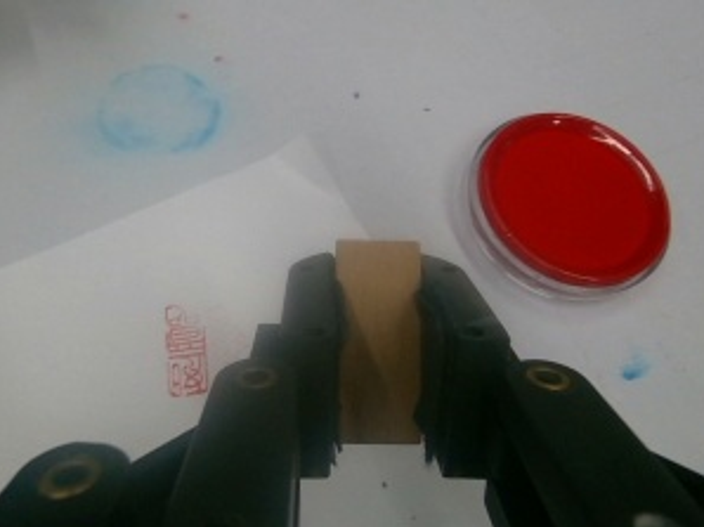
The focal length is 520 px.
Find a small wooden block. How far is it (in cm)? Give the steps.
Position in the image: (376, 265)
Edges: (377, 242), (377, 443)
Size in the image = 443 − 242 = 201 px
Actual size ≈ 3.7 cm
Depth = focal length × actual size / size in the image = 520 × 3.7 / 201 = 9.6 cm
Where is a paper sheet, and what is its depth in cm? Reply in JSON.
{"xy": [88, 336], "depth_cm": 17.3}
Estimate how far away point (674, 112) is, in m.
0.238
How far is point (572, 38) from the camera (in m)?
0.249
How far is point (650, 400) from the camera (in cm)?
18.4
